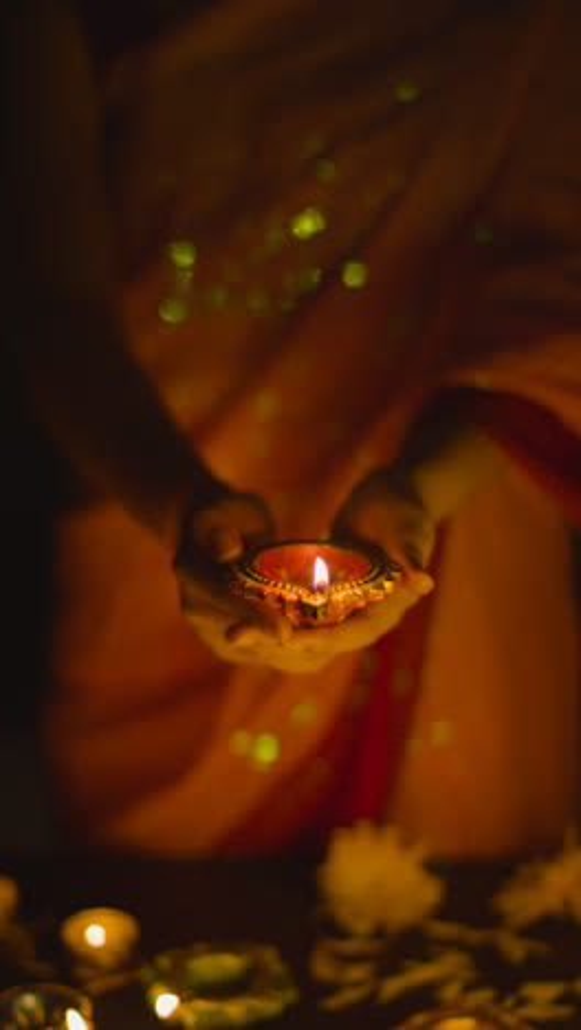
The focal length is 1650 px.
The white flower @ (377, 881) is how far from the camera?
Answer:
~89.3 centimeters
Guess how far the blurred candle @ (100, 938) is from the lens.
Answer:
~83.3 centimeters
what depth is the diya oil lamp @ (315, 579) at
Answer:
~74.8 centimeters
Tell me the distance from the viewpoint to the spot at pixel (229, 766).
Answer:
~95.1 centimeters
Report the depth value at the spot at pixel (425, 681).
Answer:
~93.5 centimeters
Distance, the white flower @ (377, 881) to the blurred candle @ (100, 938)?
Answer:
~15.6 centimeters
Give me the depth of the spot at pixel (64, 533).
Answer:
~96.0 centimeters
